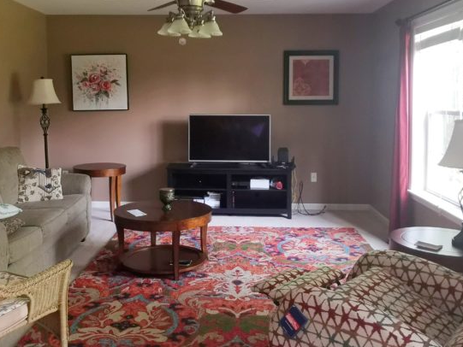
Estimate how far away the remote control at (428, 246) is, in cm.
292.6
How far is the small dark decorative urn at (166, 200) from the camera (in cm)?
414.8
